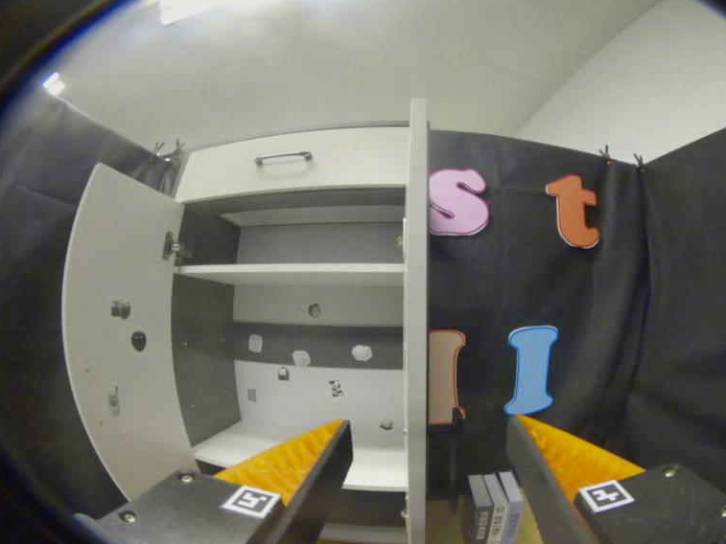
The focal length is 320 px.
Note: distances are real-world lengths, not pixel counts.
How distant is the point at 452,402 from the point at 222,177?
81.3 centimetres

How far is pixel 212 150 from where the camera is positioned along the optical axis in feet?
1.851

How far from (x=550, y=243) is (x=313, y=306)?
0.665 m

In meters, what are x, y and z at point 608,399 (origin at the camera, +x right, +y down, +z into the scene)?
(0.713, 0.432, 0.602)

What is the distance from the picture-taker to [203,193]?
21.18 inches

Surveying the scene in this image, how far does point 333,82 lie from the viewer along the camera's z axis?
5.549 ft

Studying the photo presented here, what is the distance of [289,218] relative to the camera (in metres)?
0.699

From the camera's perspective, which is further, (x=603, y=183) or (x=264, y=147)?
(x=603, y=183)

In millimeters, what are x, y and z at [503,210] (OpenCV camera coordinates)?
(380, -201, 753)

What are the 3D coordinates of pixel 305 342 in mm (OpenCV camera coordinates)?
(-153, 201, 753)

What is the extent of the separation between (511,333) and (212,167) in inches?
33.20

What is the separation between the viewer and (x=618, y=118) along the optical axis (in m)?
0.897

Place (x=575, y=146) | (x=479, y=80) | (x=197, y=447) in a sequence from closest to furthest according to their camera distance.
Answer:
(x=197, y=447)
(x=575, y=146)
(x=479, y=80)

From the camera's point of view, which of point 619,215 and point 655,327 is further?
point 619,215

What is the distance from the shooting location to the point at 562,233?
27.82 inches

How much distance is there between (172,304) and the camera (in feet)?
1.725

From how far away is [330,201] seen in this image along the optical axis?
21.85 inches

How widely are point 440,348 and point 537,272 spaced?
13.65 inches

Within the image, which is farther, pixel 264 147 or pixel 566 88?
pixel 566 88

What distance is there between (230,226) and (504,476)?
3.182 ft

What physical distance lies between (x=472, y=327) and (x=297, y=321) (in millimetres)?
450

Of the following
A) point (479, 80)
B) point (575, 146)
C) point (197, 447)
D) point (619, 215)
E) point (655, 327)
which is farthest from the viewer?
point (479, 80)

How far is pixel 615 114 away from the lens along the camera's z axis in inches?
35.98
